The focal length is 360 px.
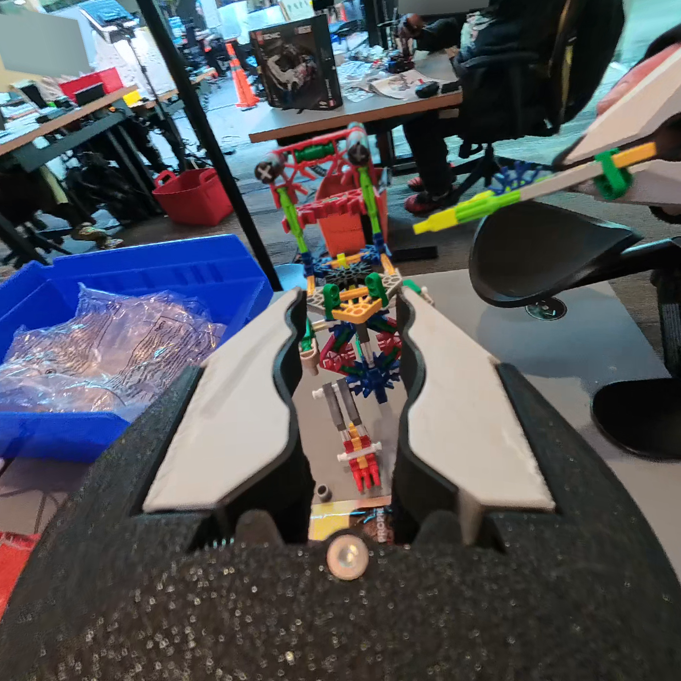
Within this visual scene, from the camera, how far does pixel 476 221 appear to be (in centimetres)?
174.7

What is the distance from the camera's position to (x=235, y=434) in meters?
0.076

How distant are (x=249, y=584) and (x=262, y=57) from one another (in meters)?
1.778

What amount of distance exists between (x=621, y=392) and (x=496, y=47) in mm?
1622

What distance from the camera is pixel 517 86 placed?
50.71 inches

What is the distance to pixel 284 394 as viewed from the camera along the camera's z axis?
3.41 inches

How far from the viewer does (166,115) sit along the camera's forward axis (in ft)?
8.202

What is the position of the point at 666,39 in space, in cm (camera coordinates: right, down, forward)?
(14.0, -12.9, 14.2)

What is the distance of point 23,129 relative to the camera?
1.701 m

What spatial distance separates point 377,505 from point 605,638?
210mm

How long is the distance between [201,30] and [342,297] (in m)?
6.294

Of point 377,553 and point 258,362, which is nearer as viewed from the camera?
point 377,553

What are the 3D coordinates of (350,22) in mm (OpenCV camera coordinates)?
(145, -4048, 4410)

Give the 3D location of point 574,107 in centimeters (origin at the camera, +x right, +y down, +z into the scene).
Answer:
(98.8, -98.0, 142.4)

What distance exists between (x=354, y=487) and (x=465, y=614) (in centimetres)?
22.5

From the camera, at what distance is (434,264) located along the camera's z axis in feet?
5.213

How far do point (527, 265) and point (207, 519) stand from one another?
10.54 inches

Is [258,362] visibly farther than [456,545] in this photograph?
Yes

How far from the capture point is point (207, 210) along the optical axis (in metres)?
2.353

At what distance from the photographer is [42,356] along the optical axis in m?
0.353
